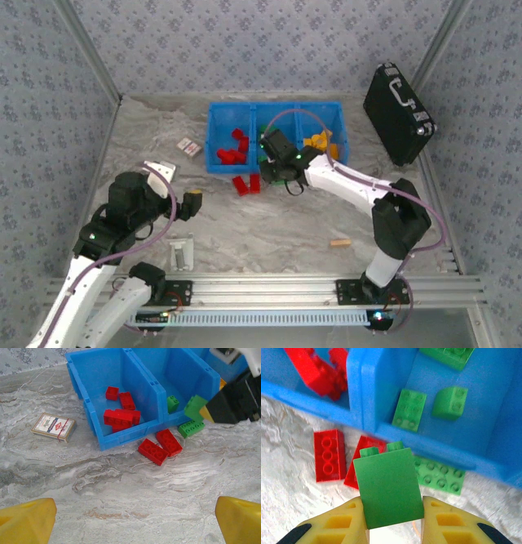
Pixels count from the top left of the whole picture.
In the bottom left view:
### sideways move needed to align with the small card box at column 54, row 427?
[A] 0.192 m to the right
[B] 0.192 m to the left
B

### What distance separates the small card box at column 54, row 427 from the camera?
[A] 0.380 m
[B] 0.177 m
A

